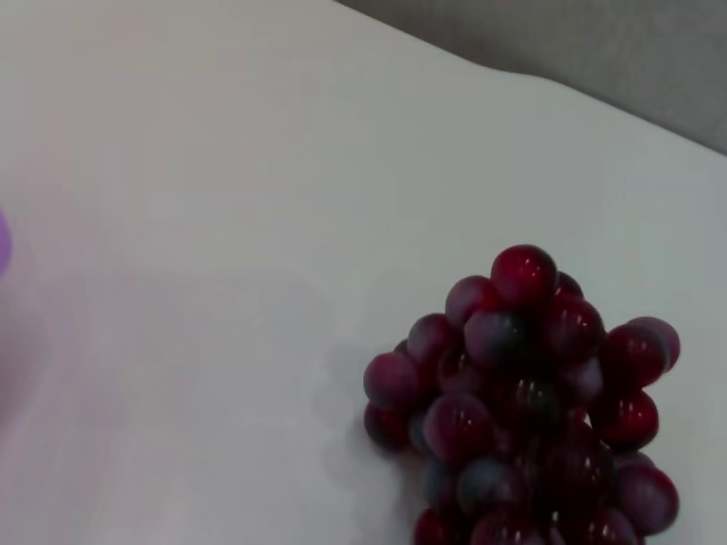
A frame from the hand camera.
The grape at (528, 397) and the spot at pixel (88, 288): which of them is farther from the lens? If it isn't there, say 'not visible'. The spot at pixel (88, 288).
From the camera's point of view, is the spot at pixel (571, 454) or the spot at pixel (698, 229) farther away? The spot at pixel (698, 229).
